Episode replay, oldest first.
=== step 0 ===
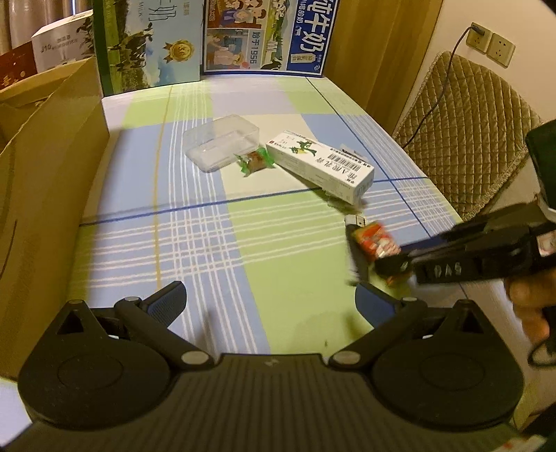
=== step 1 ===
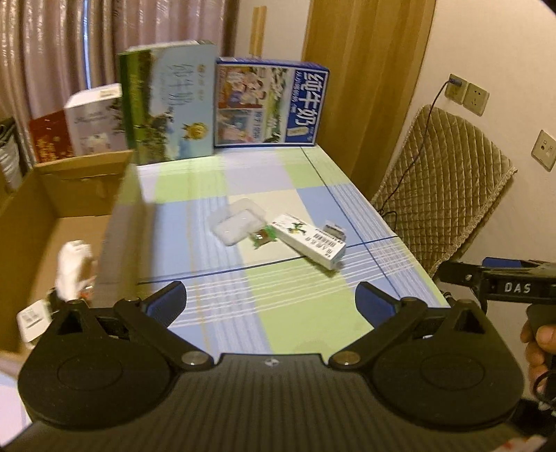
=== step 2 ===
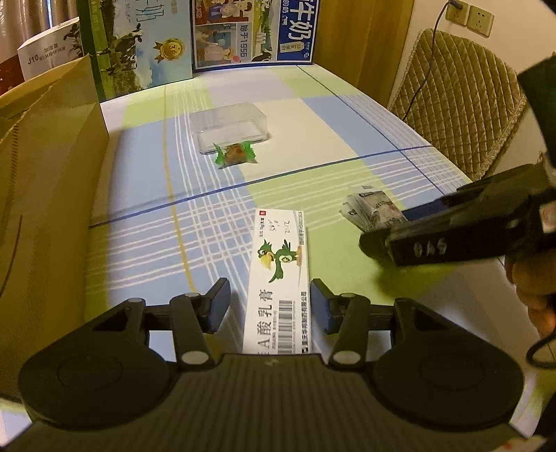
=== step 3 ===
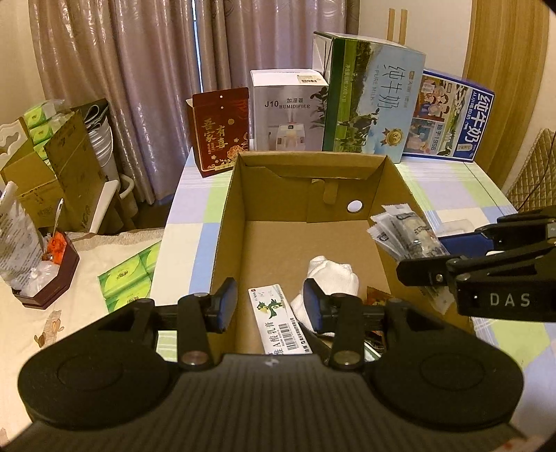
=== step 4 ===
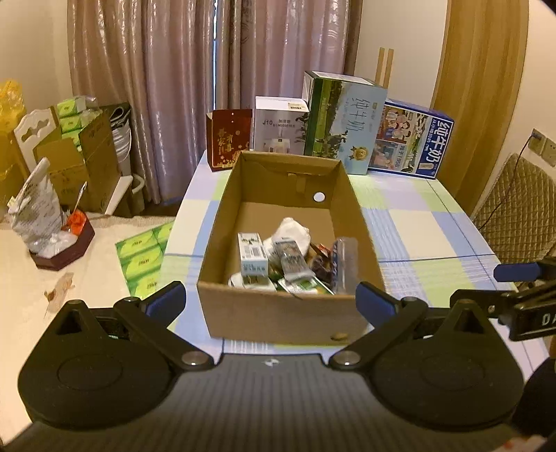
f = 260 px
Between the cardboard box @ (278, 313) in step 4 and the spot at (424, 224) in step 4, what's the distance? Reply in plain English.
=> Measured in 3D, the distance from the cardboard box @ (278, 313) in step 4 to the spot at (424, 224) in step 4 is 50.0 cm.
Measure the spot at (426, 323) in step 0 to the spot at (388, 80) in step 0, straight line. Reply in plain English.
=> The estimated distance from the spot at (388, 80) in step 0 to the spot at (426, 323) in step 0 is 90.8 cm.
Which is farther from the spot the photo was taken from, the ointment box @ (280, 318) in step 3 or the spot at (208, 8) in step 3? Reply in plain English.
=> When the ointment box @ (280, 318) in step 3 and the spot at (208, 8) in step 3 are compared by camera distance, the farther is the spot at (208, 8) in step 3.
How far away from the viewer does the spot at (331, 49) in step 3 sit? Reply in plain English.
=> By my estimate, the spot at (331, 49) in step 3 is 36.1 cm from the camera.
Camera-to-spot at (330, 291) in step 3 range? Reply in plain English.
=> The depth of the spot at (330, 291) in step 3 is 27.1 cm.
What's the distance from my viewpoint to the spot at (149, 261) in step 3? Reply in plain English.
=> Along the camera's viewing axis, the spot at (149, 261) in step 3 is 57.9 cm out.
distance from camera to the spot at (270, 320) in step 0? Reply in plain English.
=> Relative to the camera, the spot at (270, 320) in step 0 sits at a depth of 19.6 cm.
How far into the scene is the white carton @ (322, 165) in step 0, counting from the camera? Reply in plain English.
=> The z-distance from the camera to the white carton @ (322, 165) in step 0 is 25.9 cm.
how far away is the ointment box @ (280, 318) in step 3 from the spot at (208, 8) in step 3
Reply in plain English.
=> Straight-line distance, the spot at (208, 8) in step 3 to the ointment box @ (280, 318) in step 3: 131.9 cm.
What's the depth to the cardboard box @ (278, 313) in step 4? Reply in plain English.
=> From the lens, the cardboard box @ (278, 313) in step 4 is about 27.8 cm away.
